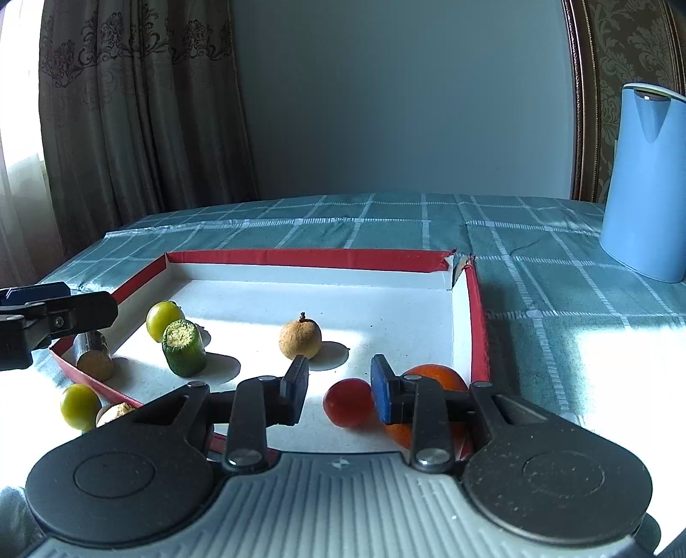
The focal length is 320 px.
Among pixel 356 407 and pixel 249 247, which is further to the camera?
pixel 249 247

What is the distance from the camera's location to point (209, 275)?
0.329m

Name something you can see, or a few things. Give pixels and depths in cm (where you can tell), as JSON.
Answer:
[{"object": "red tomato", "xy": [348, 402], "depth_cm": 13.7}, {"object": "dark cylinder", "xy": [92, 356], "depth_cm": 19.0}, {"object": "yellow-green tomato", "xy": [80, 406], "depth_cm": 15.2}, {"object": "blue kettle", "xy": [648, 180]}, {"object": "tray", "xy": [300, 258], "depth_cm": 29.3}, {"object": "orange", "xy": [444, 374]}]

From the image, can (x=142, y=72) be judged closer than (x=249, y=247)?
No

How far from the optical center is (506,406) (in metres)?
0.076

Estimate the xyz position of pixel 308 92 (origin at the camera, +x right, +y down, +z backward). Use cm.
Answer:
(-11.2, -71.1, -101.6)

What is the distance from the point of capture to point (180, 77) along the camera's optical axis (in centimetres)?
91.6

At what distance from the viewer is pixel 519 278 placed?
10.73 inches

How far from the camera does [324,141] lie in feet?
3.588

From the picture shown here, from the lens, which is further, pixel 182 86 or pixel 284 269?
pixel 182 86

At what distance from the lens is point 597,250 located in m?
0.312

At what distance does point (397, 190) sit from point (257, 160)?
0.614 m

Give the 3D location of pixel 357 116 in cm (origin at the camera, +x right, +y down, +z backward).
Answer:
(6.5, -58.3, -99.3)

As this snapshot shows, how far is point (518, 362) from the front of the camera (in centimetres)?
18.4

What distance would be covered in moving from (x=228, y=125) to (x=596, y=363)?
54.31 inches

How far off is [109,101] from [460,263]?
39.55 inches

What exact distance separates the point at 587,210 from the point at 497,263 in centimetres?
33.7

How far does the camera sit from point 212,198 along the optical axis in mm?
1176
